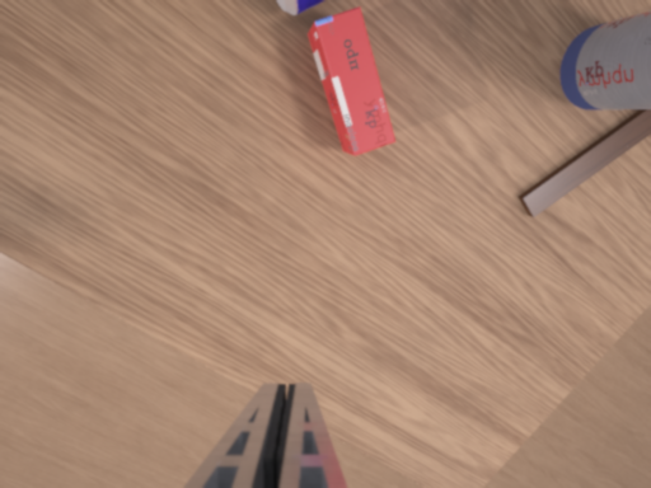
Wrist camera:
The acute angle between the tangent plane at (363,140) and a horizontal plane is 0°.
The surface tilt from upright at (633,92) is 0°.
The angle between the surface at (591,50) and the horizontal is 90°.
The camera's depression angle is 72°.
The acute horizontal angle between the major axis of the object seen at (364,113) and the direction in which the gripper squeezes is 72°.
